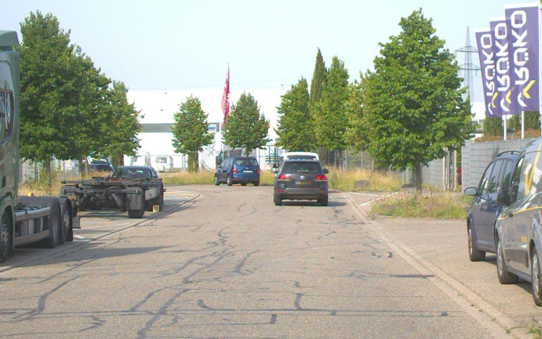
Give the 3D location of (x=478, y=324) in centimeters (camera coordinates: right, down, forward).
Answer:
(198, 147, 1417)

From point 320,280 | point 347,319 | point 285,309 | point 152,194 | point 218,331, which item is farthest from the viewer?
point 152,194

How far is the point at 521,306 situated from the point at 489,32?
119 feet

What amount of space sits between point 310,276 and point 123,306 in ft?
16.0

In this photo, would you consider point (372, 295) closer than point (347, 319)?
No

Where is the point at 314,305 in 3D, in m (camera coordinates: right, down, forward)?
(0.47, 1.45, 16.12)

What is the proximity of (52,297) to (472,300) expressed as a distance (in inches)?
194

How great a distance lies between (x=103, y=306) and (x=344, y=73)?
200 ft

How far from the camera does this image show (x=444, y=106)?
42.2 meters

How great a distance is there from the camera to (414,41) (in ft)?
143

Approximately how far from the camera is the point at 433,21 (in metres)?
42.9

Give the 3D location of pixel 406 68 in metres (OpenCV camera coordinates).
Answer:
(3.82, -2.83, 42.08)

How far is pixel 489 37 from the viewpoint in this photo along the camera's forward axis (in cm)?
5084

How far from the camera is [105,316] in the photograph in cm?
1512

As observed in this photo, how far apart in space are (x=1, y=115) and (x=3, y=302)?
703 cm

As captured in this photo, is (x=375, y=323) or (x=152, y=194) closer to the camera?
(x=375, y=323)

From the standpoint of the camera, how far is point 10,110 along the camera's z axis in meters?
23.9

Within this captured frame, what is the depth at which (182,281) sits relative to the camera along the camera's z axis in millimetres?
19532

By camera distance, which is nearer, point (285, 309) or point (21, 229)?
point (285, 309)

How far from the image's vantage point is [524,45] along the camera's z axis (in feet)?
141

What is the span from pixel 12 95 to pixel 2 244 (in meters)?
2.38

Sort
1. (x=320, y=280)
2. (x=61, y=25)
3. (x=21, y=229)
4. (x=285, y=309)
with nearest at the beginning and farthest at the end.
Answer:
(x=285, y=309)
(x=320, y=280)
(x=21, y=229)
(x=61, y=25)

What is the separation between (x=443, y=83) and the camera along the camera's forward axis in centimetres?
4196
